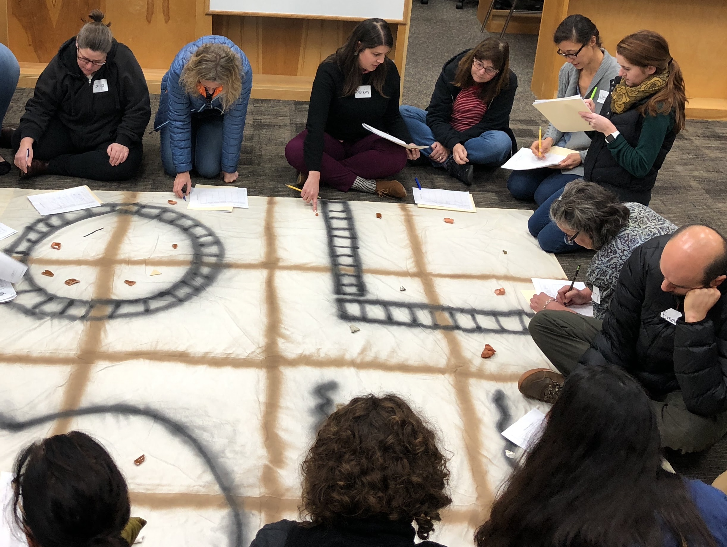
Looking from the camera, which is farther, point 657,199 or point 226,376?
point 657,199

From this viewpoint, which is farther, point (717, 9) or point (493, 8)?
point (493, 8)

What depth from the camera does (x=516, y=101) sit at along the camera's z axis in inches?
203

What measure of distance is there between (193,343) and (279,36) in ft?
9.49

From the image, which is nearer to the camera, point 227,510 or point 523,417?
point 227,510

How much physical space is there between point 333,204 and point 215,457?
5.65 ft

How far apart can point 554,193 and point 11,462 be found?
2.57 metres

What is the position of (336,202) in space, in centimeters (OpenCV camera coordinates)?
(-13, -34, 365)

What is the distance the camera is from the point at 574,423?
131 cm

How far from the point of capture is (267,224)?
11.0ft

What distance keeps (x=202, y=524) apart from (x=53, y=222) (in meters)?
1.77

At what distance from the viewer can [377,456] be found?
4.14ft

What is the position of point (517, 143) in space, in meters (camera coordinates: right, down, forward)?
(0.89, -0.75, 4.42)

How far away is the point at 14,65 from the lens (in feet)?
12.0

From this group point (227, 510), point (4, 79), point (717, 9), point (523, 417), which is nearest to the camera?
point (227, 510)

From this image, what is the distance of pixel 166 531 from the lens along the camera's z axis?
193 cm

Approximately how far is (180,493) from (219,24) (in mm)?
3515

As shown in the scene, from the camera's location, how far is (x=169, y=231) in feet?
10.6

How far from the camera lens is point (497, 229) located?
3535 mm

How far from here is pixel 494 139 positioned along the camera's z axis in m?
3.97

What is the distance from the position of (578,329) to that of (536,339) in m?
0.16

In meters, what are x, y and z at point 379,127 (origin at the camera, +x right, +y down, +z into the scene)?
(0.08, -0.74, 3.83)

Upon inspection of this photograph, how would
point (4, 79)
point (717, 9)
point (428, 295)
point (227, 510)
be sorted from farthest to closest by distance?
point (717, 9), point (4, 79), point (428, 295), point (227, 510)
